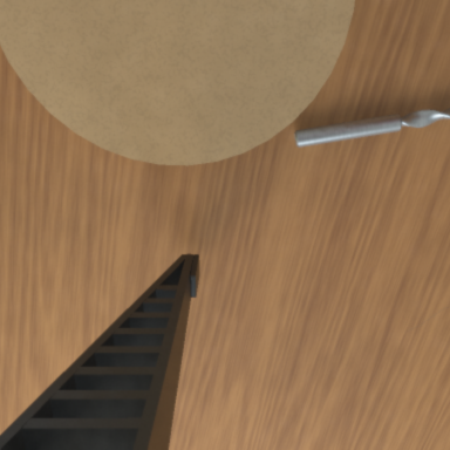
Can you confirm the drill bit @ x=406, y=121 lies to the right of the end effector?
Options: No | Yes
Yes
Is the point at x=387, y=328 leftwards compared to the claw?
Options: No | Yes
No
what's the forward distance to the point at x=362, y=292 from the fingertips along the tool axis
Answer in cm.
0.5 cm
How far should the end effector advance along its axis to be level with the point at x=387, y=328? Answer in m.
0.005 m
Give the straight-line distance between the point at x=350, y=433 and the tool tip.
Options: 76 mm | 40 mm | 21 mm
76 mm
